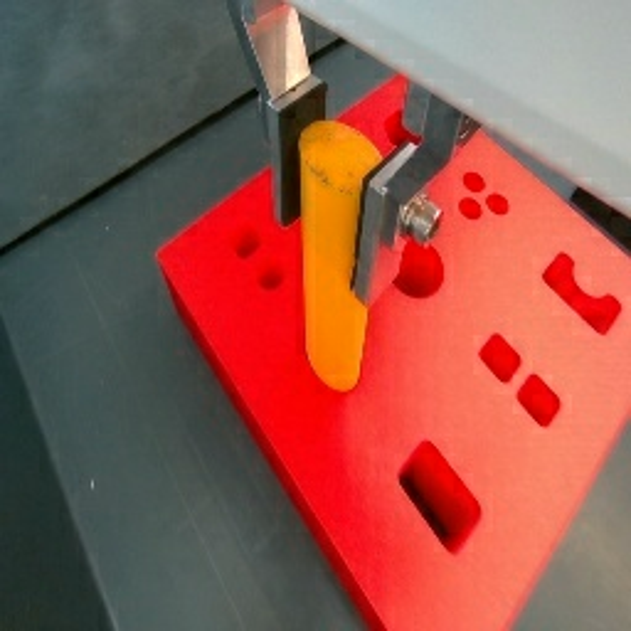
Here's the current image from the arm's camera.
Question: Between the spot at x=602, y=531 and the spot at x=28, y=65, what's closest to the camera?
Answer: the spot at x=602, y=531

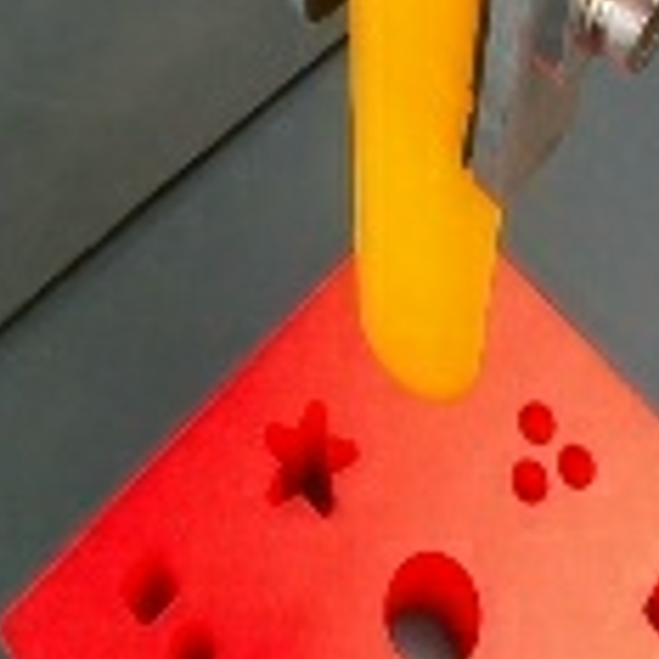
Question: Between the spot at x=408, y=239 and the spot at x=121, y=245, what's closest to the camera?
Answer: the spot at x=408, y=239

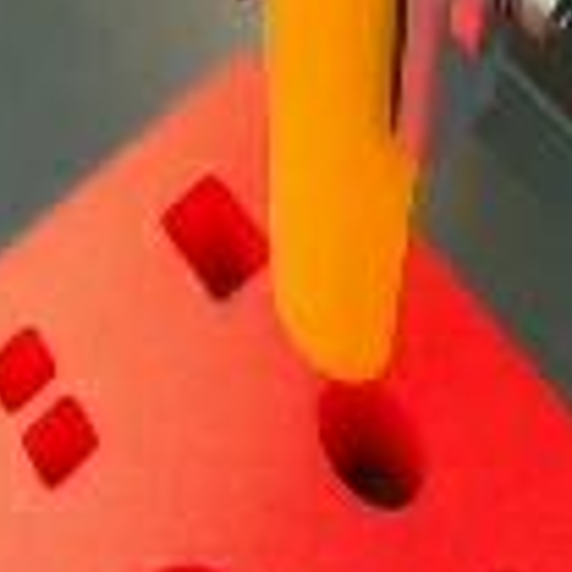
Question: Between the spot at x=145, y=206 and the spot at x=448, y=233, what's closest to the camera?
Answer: the spot at x=145, y=206

